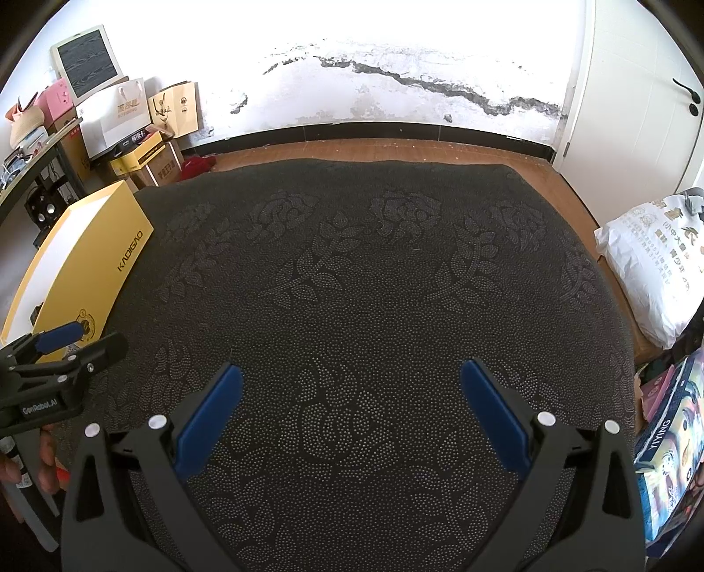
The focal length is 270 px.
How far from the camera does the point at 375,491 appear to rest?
157mm

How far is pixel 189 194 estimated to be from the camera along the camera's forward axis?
15.89 inches

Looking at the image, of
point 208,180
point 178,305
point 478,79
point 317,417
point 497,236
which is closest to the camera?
point 317,417

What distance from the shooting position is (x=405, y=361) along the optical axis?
218mm

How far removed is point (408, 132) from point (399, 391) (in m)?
1.54

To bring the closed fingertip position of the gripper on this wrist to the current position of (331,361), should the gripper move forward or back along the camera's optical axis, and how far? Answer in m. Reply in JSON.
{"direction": "forward", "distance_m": 0.093}

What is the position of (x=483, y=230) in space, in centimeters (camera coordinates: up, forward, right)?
(7.2, 30.4, 16.2)

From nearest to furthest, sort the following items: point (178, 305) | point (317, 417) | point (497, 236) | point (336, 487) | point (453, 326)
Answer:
point (336, 487) < point (317, 417) < point (453, 326) < point (178, 305) < point (497, 236)

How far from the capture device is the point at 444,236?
0.984 ft

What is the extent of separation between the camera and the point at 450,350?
0.22 metres

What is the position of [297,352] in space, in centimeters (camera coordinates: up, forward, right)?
(-5.6, 22.8, -4.9)

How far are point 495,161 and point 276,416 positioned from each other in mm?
1598

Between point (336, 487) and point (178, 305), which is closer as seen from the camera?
point (336, 487)

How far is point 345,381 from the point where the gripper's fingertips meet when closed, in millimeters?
92

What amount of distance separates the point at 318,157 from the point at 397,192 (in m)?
1.14

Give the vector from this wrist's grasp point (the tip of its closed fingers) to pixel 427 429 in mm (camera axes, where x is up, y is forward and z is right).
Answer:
(-73, 55, 56)

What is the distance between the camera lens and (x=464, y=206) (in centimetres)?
33.3

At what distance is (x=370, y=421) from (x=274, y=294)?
0.15 metres

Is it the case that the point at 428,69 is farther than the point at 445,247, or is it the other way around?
the point at 428,69

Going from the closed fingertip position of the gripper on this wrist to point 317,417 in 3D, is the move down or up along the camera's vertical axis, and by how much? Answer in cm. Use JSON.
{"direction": "down", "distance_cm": 6.6}

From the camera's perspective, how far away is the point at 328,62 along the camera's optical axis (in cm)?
104.4

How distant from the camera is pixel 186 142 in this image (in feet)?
4.53

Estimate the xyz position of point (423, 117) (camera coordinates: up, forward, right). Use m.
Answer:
(0.969, 1.277, 0.394)

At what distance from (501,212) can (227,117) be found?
1.67 metres

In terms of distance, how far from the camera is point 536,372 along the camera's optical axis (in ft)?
0.65

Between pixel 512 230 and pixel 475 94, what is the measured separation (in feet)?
4.50

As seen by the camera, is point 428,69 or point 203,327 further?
point 428,69
